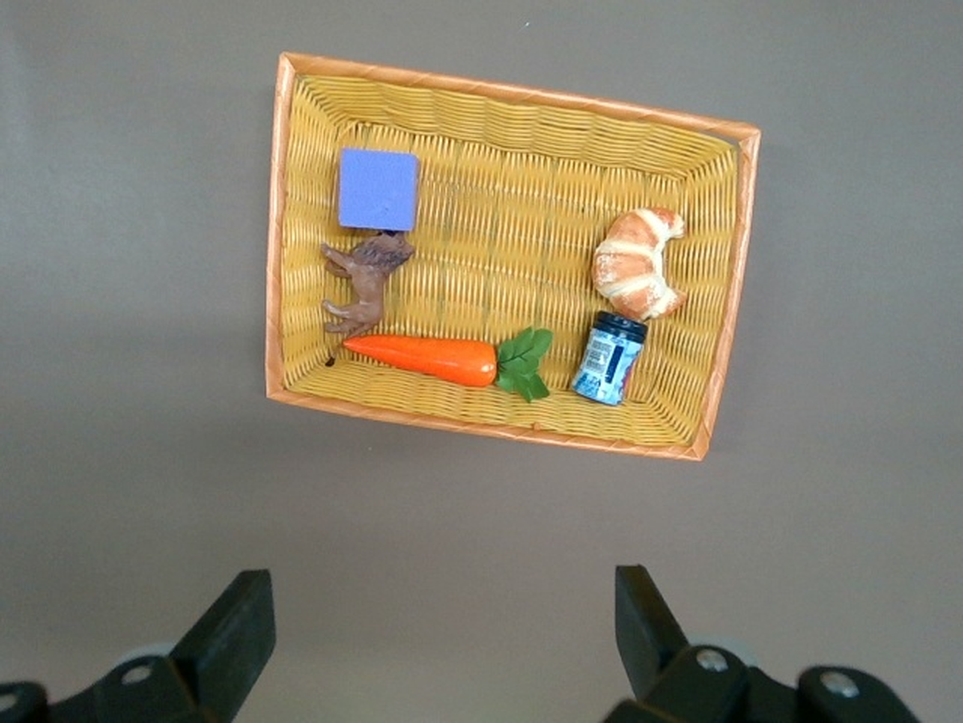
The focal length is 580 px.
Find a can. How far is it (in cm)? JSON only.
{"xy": [617, 338], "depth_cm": 51.0}
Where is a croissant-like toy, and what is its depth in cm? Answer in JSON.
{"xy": [626, 270], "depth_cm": 49.9}
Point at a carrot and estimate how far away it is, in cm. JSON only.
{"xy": [470, 362], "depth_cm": 53.0}
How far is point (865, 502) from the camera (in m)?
0.585
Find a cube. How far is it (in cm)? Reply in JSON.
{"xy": [379, 179], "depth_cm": 46.5}
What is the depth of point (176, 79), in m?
0.518
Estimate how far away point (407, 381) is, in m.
0.538
